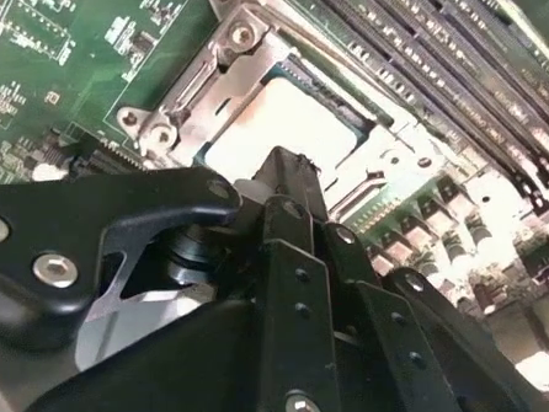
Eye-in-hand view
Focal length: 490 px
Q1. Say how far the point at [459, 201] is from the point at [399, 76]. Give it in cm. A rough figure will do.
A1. 6cm

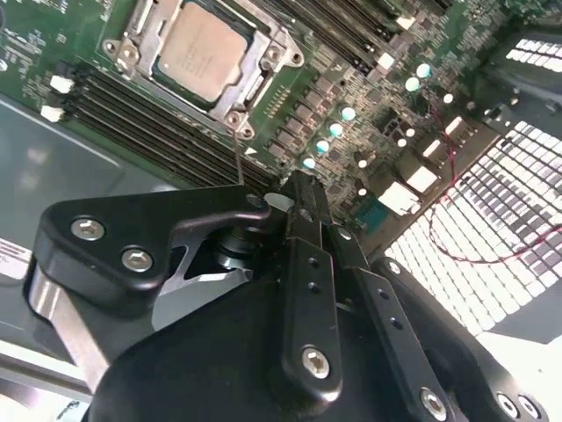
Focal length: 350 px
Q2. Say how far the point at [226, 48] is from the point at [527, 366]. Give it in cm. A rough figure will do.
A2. 45cm

